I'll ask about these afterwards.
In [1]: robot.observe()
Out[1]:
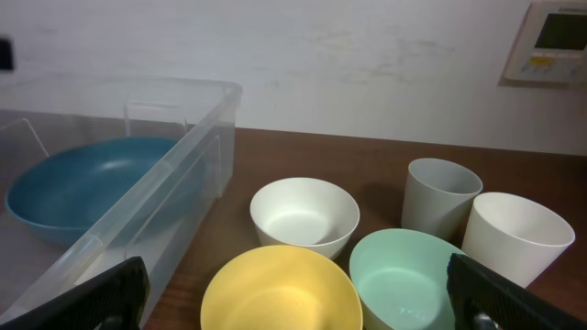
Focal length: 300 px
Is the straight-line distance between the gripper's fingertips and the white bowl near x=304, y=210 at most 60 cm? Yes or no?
yes
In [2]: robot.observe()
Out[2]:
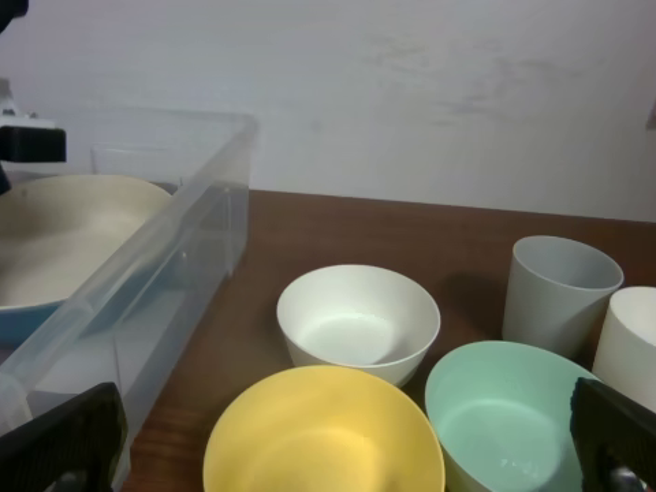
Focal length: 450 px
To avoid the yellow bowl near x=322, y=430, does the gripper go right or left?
right
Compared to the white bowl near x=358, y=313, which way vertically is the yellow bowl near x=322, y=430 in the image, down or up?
down
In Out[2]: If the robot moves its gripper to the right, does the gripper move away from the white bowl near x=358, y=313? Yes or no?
no
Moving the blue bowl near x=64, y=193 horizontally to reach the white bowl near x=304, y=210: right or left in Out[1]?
right
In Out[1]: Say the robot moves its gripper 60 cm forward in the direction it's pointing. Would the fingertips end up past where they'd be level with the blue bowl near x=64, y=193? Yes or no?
yes
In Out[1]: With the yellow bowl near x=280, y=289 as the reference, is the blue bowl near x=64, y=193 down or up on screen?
up
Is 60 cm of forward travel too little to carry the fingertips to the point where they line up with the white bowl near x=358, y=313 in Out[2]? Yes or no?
no
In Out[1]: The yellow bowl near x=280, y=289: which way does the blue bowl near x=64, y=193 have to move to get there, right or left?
right
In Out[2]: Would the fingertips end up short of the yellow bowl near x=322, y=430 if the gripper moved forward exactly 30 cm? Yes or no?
no
